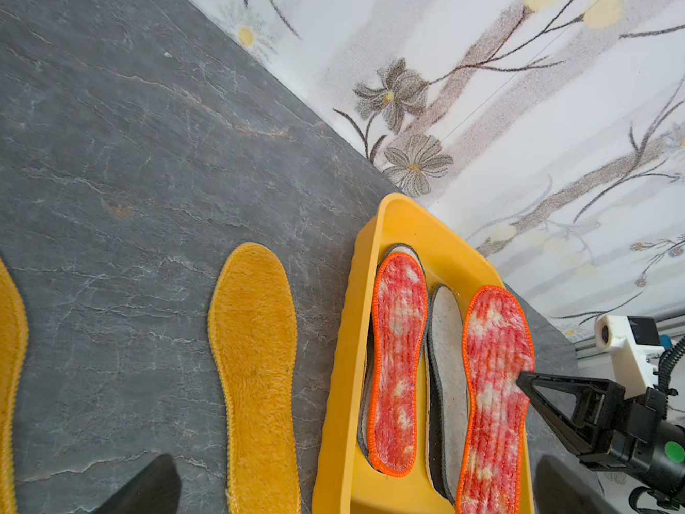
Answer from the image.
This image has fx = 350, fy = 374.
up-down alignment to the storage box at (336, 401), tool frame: Down by 132 millimetres
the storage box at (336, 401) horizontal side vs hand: Left
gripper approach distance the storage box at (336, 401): 155 millimetres
